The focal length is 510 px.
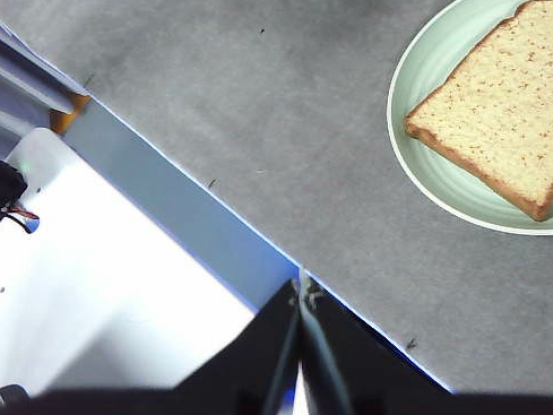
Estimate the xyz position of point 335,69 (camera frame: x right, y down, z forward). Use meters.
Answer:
(0.051, -0.119, 0.434)

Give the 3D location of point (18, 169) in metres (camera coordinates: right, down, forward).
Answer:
(-0.272, -0.041, 0.556)

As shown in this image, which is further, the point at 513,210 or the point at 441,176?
the point at 441,176

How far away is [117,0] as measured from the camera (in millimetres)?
594

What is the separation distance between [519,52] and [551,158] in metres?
0.084

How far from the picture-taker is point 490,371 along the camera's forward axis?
0.316m

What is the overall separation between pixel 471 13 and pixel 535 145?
0.122 metres

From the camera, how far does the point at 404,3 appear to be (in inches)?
16.76

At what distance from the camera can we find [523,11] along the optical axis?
356 mm

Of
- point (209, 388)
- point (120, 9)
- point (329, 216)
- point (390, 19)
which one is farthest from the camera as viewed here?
point (120, 9)

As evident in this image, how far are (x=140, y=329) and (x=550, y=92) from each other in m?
0.366

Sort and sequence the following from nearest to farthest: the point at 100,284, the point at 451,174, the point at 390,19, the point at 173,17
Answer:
1. the point at 451,174
2. the point at 390,19
3. the point at 100,284
4. the point at 173,17

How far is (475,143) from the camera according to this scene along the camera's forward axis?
0.340 metres

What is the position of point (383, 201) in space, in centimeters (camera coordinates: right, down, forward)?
(8.1, -0.4, 37.9)

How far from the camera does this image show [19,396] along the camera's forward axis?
46.0 centimetres

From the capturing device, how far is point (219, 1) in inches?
20.59

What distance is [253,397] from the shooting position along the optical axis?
0.231 ft

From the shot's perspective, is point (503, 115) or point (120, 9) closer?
point (503, 115)

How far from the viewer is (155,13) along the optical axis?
1.835 feet

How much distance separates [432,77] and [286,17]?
16.4 centimetres

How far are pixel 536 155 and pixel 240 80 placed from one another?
0.268 m

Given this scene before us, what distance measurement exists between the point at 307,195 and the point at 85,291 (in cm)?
22.8

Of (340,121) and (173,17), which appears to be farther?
(173,17)
